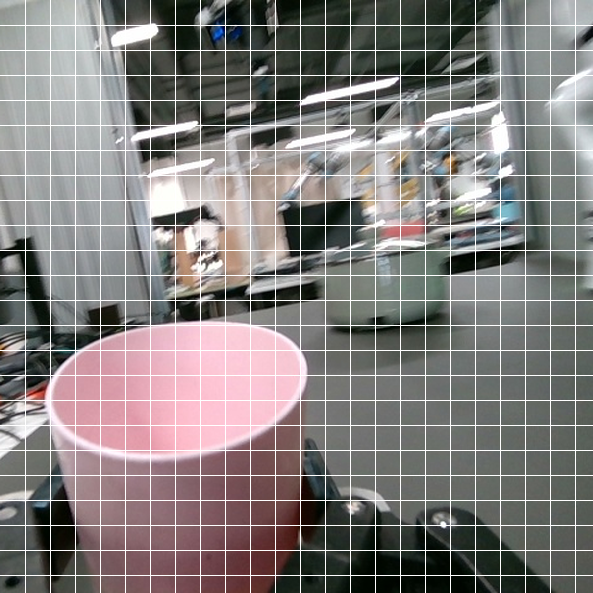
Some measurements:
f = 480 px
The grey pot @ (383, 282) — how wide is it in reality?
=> About 238 millimeters.
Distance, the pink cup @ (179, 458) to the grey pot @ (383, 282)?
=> About 823 millimeters.
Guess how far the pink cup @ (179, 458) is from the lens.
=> About 92 millimeters.
